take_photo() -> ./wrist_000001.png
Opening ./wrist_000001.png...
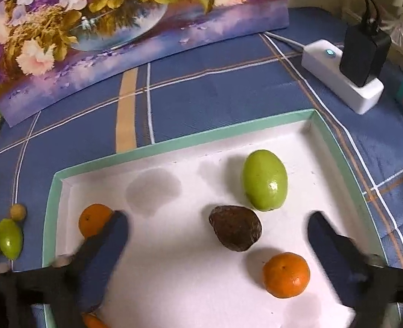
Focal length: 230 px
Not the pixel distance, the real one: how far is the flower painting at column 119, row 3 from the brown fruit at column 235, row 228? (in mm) They're about 332 millimeters apart.
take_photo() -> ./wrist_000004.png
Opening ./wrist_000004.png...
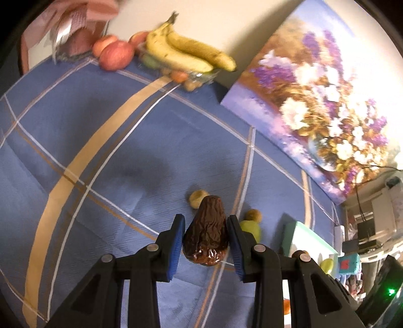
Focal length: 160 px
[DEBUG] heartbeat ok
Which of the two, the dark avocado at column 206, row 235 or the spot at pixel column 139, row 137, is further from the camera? My answer is the spot at pixel column 139, row 137.
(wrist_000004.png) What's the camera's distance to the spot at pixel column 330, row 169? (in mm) Depth: 350 millimeters.
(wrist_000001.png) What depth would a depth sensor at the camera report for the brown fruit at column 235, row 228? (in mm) The brown fruit at column 235, row 228 sits about 159 millimeters away.
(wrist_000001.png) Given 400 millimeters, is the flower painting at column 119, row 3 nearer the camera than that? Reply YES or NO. YES
